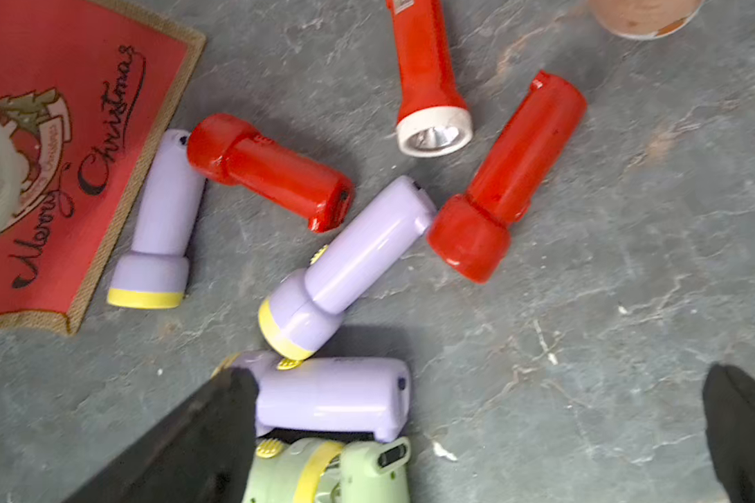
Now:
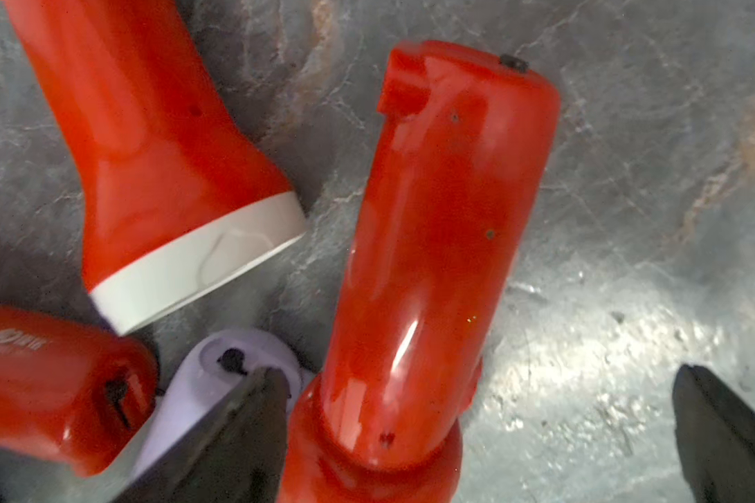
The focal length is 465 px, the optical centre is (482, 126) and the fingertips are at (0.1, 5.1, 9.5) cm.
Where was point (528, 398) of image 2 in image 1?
[537, 246]
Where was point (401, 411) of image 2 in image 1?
[504, 188]
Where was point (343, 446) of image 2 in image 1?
[477, 200]
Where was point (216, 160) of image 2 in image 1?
[451, 93]
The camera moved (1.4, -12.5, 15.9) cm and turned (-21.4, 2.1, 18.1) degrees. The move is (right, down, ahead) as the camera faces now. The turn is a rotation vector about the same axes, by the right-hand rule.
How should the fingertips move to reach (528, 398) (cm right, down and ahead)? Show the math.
In image 1: (537, 246)
Lens distortion: small
Corrected for the turn = (537, 246) rotated by (21.4, -2.1, -18.1) degrees = (526, 52)
Disparity in y = 52 - 398 = -346 px
Pixels from centre = 52 - 126 = -74 px
Depth = (focal length × move down - pixels from centre × move ahead) / disparity = (465 × (-12.5) - (-74) × 15.9) / (-346) = (-5812.5 - (-1176.6)) / (-346) = -4635.9 / (-346) = 13.4 cm
Right of the camera ≈ 1.3 cm
Down from the camera ≈ 7.3 cm
From the fingertips = (right, down, depth) - fingertips = (1.3, 7.3, 13.4) - (0.1, 5.1, 9.5) = (1.2, 2.2, 3.9) cm
Would closing now pinch that exact spot? no
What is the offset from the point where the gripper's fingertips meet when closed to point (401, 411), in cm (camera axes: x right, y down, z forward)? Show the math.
In image 1: (504, 188)
Lens distortion: small
Corrected for the turn = (504, 188) rotated by (21.4, -2.1, -18.1) degrees = (478, 7)
Disparity in y = 7 - 411 = -404 px
Pixels from centre = 7 - 126 = -119 px
Depth = (focal length × move down - pixels from centre × move ahead) / disparity = (465 × (-12.5) - (-119) × 15.9) / (-404) = (-5812.5 - (-1892.1)) / (-404) = -3920.4 / (-404) = 9.7 cm
Right of the camera ≈ -1.7 cm
Down from the camera ≈ 5.6 cm
From the fingertips = (right, down, depth) - fingertips = (-1.7, 5.6, 9.7) - (0.1, 5.1, 9.5) = (-1.8, 0.5, 0.2) cm
Would closing now pinch that exact spot? yes
